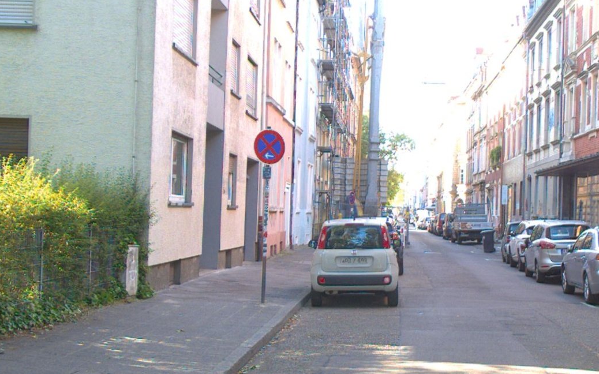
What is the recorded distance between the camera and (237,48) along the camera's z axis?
81.8 ft

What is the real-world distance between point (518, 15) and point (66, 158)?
168ft

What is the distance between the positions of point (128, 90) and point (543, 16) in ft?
122

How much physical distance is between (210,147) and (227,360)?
1354cm

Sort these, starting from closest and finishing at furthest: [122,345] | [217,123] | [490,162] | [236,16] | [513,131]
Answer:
[122,345]
[217,123]
[236,16]
[513,131]
[490,162]

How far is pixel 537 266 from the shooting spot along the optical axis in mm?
24951

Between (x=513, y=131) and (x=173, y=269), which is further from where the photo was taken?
(x=513, y=131)

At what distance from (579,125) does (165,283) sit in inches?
1038

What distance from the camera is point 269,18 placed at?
29432 millimetres

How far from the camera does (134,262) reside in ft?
49.4

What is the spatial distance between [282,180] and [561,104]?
15.7m

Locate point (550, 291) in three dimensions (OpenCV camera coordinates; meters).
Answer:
(5.69, 2.26, 20.81)

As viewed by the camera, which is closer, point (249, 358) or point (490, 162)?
point (249, 358)

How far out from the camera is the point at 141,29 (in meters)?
16.0

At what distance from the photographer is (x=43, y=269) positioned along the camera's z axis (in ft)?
37.9

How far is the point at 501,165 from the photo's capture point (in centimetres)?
6781

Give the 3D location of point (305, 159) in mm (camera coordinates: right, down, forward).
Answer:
(288, -1191, 42289)

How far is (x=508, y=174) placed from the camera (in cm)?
6385

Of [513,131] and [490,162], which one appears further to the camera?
[490,162]

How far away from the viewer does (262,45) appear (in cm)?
2886

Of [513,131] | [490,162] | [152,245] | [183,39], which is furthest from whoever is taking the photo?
[490,162]

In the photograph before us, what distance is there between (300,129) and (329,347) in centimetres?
2863

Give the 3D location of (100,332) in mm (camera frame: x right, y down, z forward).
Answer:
(-2311, 1621, 11080)
